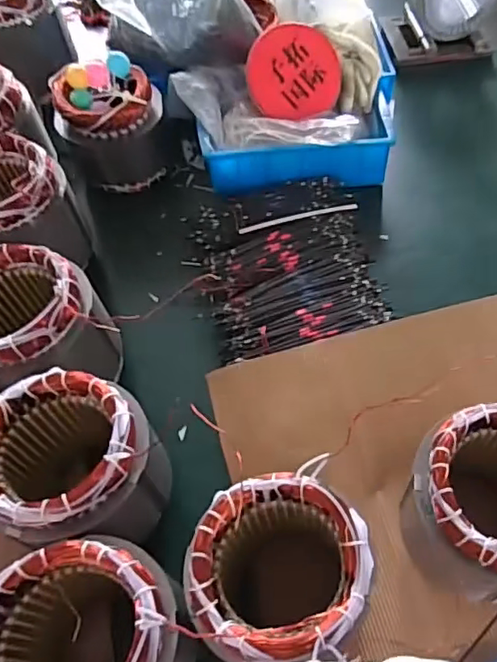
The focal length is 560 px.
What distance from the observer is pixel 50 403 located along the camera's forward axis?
56.7 cm

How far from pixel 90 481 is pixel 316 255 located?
421 millimetres

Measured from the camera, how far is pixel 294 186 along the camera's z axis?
849 millimetres

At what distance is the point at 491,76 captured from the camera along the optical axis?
1.053 metres

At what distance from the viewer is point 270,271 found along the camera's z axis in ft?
2.499

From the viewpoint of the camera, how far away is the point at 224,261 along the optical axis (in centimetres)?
78.1

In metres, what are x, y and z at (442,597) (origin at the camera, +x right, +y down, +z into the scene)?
(0.206, 0.284, 0.562)

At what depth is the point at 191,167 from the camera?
0.947 meters

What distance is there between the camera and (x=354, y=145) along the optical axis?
31.57 inches

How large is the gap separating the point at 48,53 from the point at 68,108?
0.258 meters

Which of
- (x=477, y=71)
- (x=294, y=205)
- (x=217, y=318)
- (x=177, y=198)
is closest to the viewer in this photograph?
(x=217, y=318)

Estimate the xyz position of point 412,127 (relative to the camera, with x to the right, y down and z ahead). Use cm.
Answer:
(27.6, -33.8, 93.3)

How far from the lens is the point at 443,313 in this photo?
2.117 feet

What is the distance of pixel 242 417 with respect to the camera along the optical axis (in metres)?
0.637

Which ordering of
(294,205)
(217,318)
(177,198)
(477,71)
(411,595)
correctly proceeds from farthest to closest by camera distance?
(477,71) → (177,198) → (294,205) → (217,318) → (411,595)

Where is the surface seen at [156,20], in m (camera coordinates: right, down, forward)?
(-0.127, -0.450, 0.875)

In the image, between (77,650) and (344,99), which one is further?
(344,99)

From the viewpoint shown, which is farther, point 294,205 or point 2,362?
point 294,205

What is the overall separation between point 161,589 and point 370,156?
636 mm

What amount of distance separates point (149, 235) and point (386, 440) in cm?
44.6

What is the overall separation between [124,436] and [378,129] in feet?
2.058

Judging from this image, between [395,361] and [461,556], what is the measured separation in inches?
10.30

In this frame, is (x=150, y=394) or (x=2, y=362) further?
(x=150, y=394)
